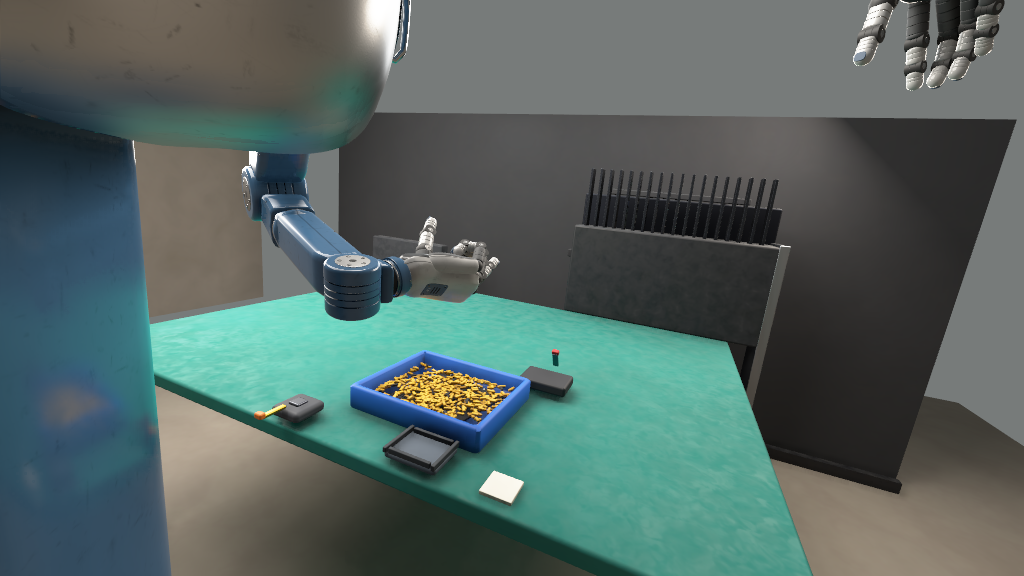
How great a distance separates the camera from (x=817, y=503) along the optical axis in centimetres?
189.2

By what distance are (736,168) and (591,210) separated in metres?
0.787

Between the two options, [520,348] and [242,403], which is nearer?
[242,403]

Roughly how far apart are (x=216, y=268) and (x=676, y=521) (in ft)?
14.617

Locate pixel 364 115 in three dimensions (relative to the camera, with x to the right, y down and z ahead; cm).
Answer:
(-12.5, -14.6, 33.9)

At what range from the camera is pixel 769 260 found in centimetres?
170.5

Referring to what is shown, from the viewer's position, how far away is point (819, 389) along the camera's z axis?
84.05 inches

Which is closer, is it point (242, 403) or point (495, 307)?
point (242, 403)

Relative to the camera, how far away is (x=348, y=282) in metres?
0.549

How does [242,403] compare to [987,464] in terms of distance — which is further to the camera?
[987,464]

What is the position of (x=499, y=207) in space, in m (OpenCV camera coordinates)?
(-0.084, -0.541, 2.688)

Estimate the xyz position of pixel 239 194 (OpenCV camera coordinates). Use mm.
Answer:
(-2666, -915, 3911)

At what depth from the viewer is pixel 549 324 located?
6.000 feet

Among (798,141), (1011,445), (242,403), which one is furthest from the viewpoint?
(1011,445)

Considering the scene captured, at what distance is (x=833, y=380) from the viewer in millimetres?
2104

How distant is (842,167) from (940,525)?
5.621 feet

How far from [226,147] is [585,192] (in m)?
2.230

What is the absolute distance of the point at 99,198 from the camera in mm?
345

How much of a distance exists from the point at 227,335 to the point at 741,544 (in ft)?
4.982

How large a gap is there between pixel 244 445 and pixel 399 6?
220.6 centimetres

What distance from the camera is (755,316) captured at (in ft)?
5.768

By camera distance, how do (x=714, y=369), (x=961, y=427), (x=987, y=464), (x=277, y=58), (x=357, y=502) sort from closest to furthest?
(x=277, y=58) < (x=714, y=369) < (x=357, y=502) < (x=987, y=464) < (x=961, y=427)

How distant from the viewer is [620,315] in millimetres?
1987
